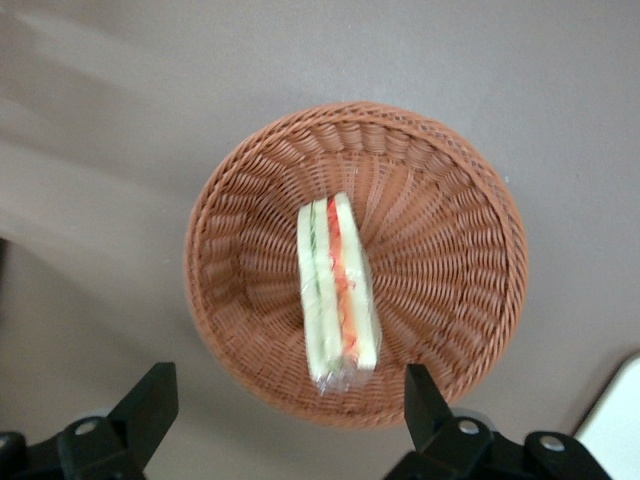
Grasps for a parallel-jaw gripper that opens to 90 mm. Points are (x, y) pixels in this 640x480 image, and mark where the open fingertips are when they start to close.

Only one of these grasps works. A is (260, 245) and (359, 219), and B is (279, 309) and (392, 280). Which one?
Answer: B

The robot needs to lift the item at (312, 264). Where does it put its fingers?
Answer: [[288, 321], [386, 296]]

